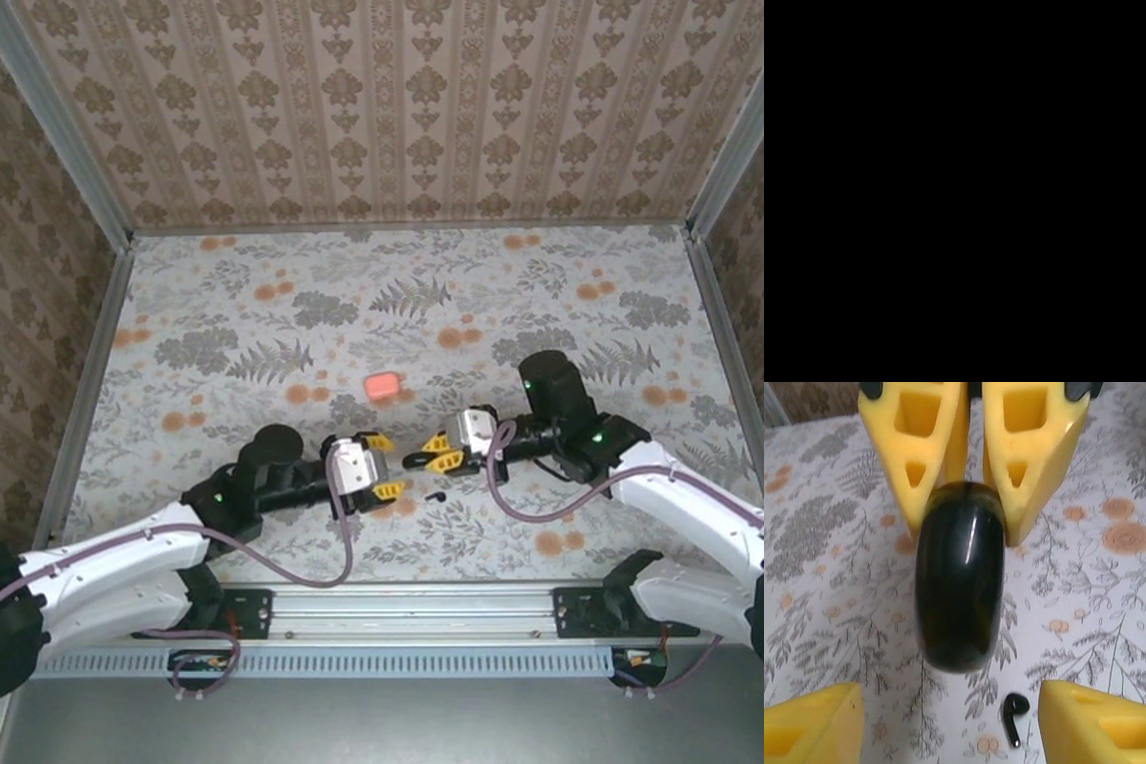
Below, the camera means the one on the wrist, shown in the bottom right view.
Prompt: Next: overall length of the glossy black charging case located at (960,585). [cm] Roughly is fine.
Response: ~5 centimeters

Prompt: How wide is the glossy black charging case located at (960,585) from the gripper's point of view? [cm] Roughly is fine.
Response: ~2 centimeters

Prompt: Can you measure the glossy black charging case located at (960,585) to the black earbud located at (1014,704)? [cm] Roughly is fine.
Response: ~19 centimeters

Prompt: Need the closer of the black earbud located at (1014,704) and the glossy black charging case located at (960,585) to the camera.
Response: the glossy black charging case

